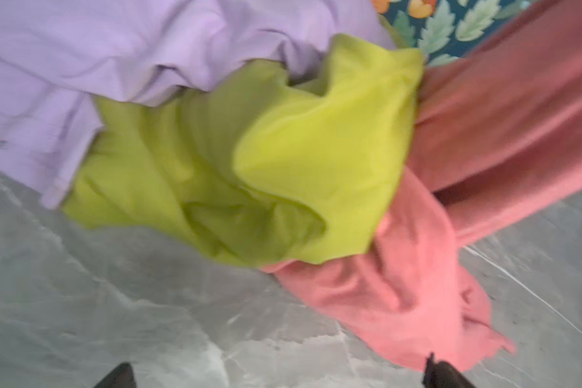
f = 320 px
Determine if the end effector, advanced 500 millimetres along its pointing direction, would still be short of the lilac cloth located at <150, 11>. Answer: nope
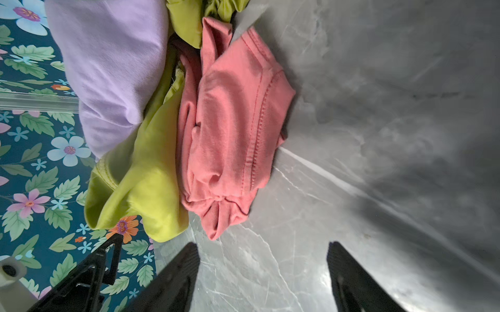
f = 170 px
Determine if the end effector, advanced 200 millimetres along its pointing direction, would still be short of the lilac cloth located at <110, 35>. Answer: nope
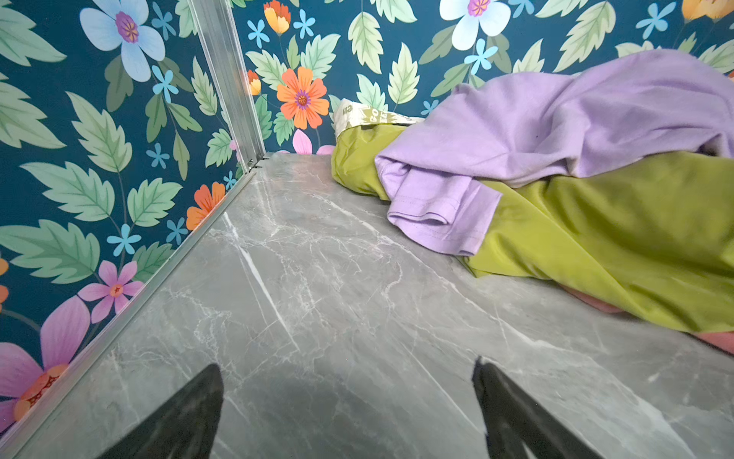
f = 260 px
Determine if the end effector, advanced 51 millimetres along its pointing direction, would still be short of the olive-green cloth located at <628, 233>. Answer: yep
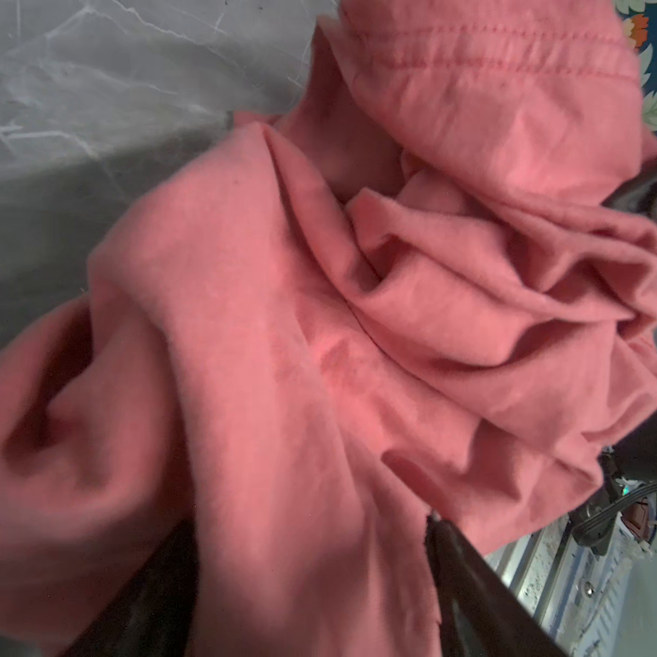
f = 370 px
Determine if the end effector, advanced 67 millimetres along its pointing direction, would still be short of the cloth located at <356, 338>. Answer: nope
